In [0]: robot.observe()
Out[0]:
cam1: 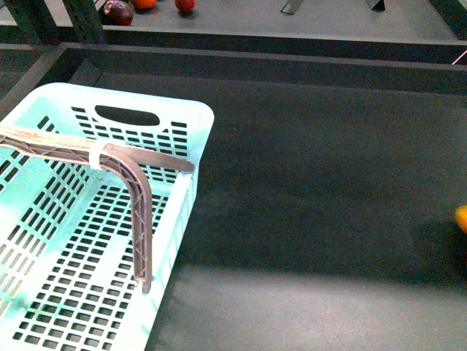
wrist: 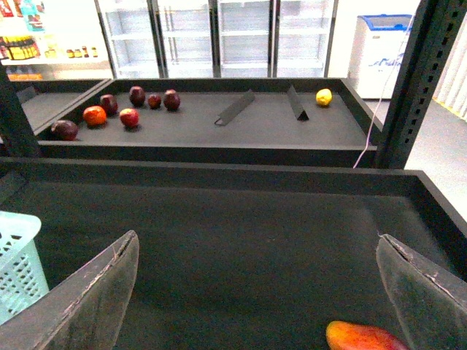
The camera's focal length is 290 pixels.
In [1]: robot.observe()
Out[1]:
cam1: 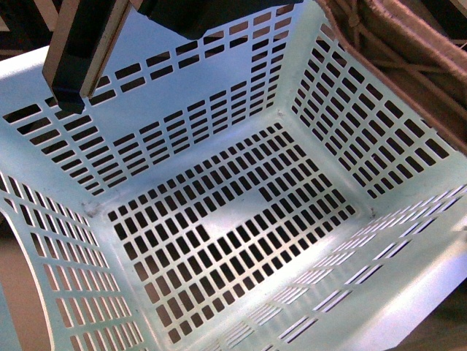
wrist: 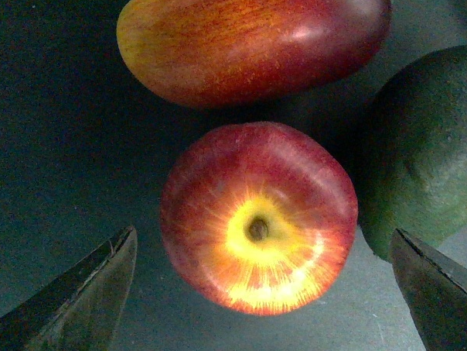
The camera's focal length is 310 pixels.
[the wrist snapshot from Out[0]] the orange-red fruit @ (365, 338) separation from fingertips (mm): 440
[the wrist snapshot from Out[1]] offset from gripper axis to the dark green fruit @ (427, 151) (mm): 61 to the right / 20 up
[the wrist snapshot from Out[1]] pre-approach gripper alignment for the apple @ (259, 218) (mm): 1 to the left / 6 up
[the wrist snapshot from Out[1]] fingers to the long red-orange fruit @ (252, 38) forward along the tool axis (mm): 43
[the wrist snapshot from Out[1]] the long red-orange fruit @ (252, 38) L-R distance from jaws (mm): 3 to the left
